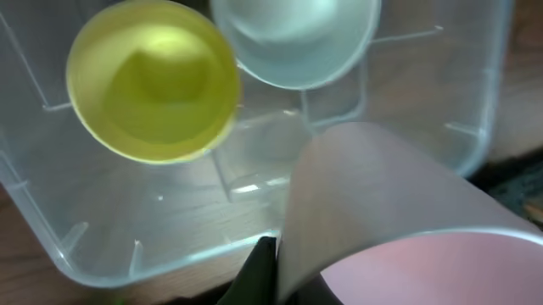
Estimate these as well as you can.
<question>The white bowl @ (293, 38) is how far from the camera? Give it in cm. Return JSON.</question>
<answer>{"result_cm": 24.9}</answer>
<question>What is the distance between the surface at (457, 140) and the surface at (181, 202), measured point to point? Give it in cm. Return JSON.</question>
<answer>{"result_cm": 36.4}</answer>
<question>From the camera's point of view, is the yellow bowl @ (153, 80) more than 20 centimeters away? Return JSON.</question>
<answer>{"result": false}</answer>
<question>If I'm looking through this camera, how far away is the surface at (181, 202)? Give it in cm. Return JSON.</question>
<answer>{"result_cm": 29.7}</answer>
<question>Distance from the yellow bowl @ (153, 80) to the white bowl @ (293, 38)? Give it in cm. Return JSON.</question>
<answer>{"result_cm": 14.3}</answer>
